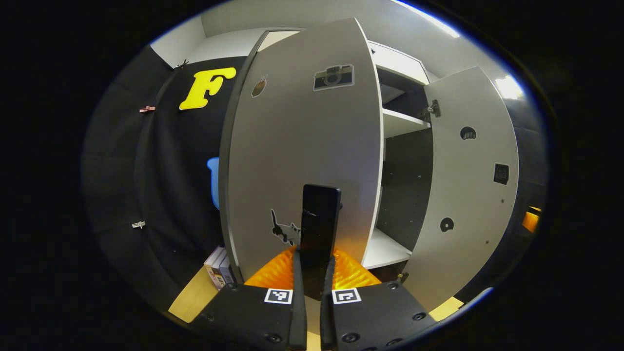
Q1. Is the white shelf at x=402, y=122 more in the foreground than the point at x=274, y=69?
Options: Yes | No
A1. No

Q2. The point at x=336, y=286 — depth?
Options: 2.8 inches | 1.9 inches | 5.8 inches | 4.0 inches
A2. 2.8 inches

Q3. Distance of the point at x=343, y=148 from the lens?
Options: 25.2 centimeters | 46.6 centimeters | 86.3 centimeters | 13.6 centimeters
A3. 13.6 centimeters

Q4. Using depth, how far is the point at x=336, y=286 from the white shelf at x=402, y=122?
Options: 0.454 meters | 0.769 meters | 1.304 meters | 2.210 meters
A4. 0.454 meters

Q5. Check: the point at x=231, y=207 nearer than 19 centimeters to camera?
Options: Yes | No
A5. No

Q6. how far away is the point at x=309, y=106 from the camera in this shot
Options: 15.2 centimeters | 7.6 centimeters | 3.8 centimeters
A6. 15.2 centimeters

